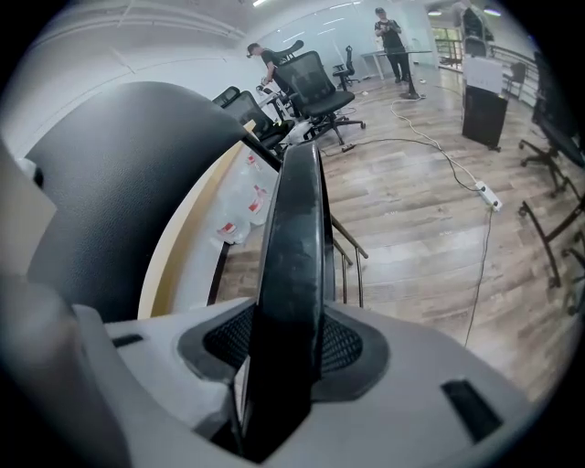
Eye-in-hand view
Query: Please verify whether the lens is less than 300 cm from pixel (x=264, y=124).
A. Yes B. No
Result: A
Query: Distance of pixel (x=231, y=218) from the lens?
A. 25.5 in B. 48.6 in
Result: B
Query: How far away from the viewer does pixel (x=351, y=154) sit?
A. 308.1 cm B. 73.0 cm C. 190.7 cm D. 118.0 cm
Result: D
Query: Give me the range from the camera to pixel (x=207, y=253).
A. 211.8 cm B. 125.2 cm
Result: B
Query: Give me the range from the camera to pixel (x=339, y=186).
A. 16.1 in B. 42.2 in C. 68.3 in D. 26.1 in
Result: B
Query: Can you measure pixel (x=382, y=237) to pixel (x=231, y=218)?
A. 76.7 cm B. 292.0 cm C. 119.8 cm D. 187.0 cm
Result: C
